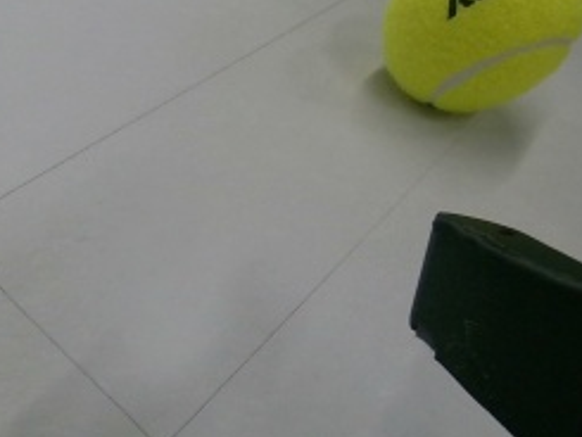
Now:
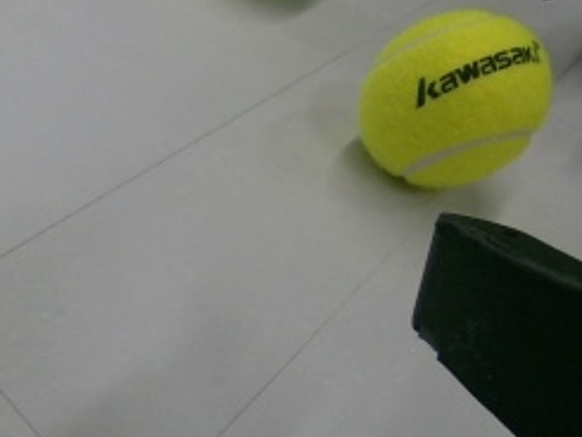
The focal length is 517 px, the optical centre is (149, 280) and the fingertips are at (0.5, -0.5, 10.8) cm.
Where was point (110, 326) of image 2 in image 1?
[134, 251]
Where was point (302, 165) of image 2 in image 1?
[325, 93]
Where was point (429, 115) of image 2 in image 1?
[461, 25]
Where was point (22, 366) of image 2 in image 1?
[47, 290]
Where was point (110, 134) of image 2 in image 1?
[123, 71]
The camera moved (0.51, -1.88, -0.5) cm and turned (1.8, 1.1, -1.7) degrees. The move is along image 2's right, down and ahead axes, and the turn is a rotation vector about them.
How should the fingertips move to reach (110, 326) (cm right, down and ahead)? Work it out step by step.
In image 1: (134, 251)
Lens distortion: small
With the camera's turn undone = (134, 251) rotated by (-1.8, -1.1, 1.7) degrees = (125, 267)
Shift in y = 267 - 326 = -59 px
Pixels from centre = 267 - 280 = -13 px
Depth = (focal length · move down - pixels from centre · move ahead) / shift = (517 · (-1.88) - (-13) · (-0.5)) / (-59) = (-971.96 - 6.5) / (-59) = -978.46 / (-59) = 16.6 cm
Right of the camera = (x - centre x) · depth / focal length = (110 - 149) · 16.6 / 517 = -1.3 cm
Down from the camera = (y - centre y) · depth / focal length = (326 - 280) · 16.6 / 517 = 1.5 cm
From the fingertips = (right, down, depth) - fingertips = (-1.3, 1.5, 16.6) - (0.5, -0.5, 10.8) = (-1.8, 2.0, 5.8) cm
Between the fingers? no
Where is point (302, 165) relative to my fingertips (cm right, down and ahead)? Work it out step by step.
In image 1: (325, 93)
Lens distortion: small
With the camera's turn undone = (325, 93) rotated by (-1.8, -1.1, 1.7) degrees = (317, 117)
Shift in y = 117 - 165 = -48 px
Pixels from centre = 117 - 280 = -163 px
Depth = (focal length · move down - pixels from centre · move ahead) / shift = (517 · (-1.88) - (-163) · (-0.5)) / (-48) = (-971.96 - 81.5) / (-48) = -1053.46 / (-48) = 21.9 cm
Right of the camera = (x - centre x) · depth / focal length = (302 - 149) · 21.9 / 517 = 6.5 cm
Down from the camera = (y - centre y) · depth / focal length = (165 - 280) · 21.9 / 517 = -4.9 cm
From the fingertips = (right, down, depth) - fingertips = (6.5, -4.9, 21.9) - (0.5, -0.5, 10.8) = (6.0, -4.4, 11.1) cm
Between the fingers? no
